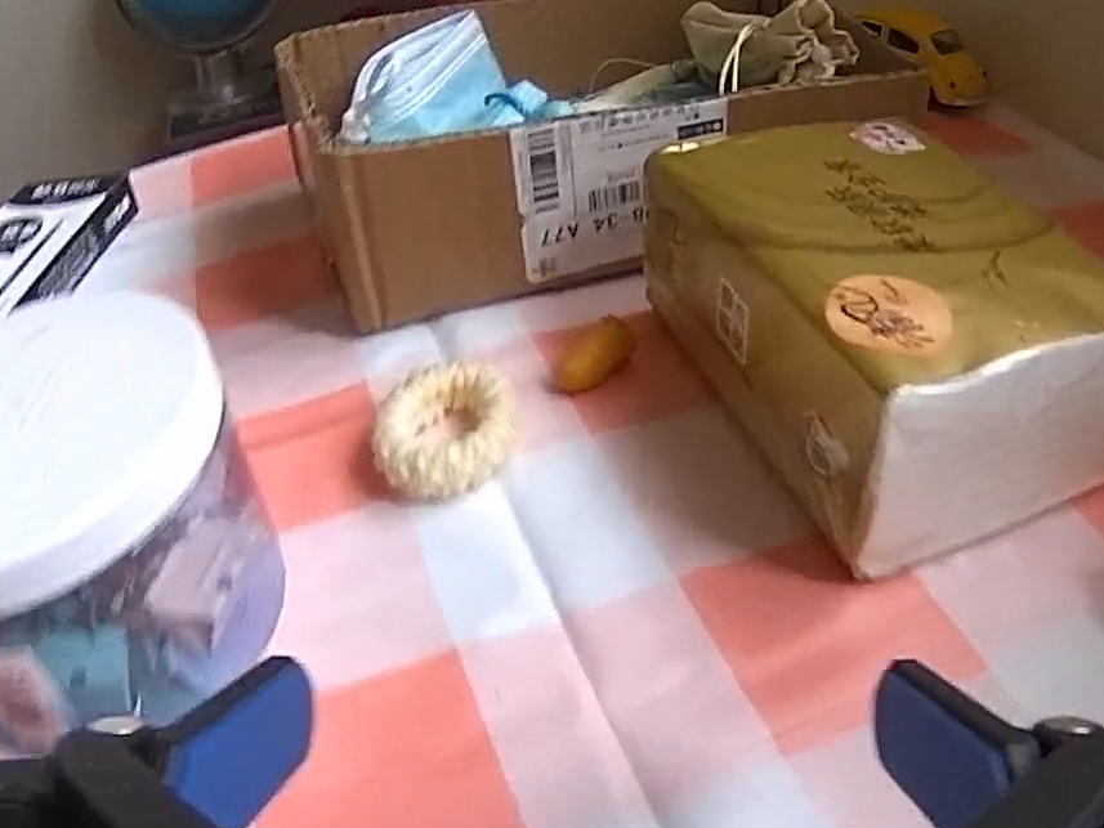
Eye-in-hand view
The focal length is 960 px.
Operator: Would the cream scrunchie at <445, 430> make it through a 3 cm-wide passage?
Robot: No.
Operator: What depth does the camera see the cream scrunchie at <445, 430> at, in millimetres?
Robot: Somewhere near 272 mm.
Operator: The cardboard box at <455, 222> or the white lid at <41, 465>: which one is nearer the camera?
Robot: The closer one is the white lid.
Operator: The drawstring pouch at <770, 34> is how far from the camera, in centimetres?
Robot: It's about 34.3 cm away.
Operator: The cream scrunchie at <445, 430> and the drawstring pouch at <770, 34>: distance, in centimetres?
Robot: roughly 20.3 cm
